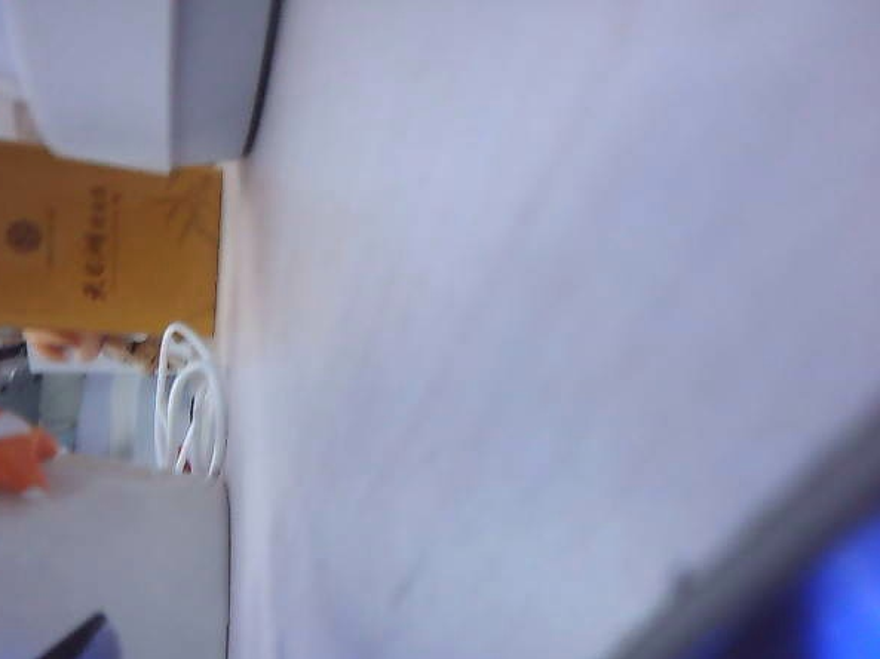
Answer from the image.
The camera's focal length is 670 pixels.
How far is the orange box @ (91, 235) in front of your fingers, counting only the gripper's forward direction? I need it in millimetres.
The orange box @ (91, 235) is 224 mm ahead.
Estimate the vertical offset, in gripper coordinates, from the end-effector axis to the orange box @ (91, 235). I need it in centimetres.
It's 3.3 cm down.
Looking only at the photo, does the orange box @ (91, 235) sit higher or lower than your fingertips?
The orange box @ (91, 235) is higher in the photo.
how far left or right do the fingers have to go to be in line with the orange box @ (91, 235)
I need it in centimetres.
Maybe 15.3 cm left.
